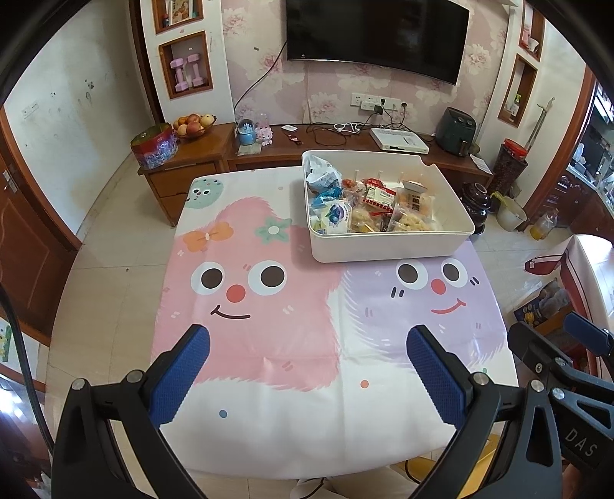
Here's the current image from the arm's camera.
The camera is separated from the white bin at (383, 245) by thirty-six centimetres.
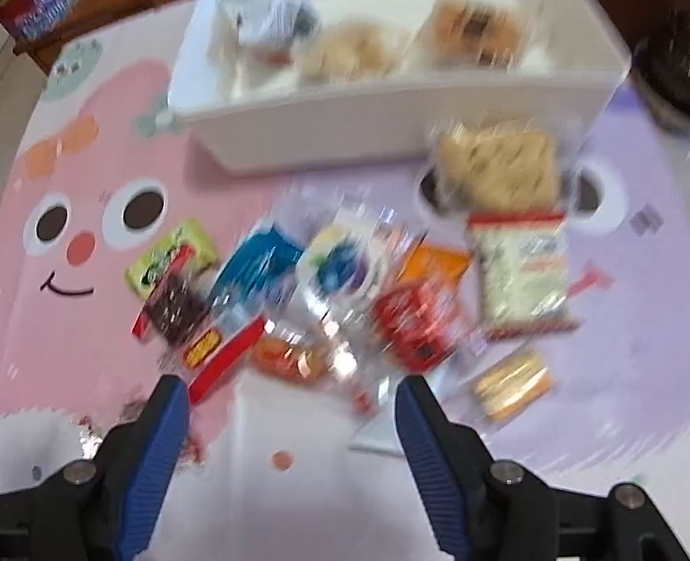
The camera is separated from pixel (575, 458) by twenty-three centimetres.
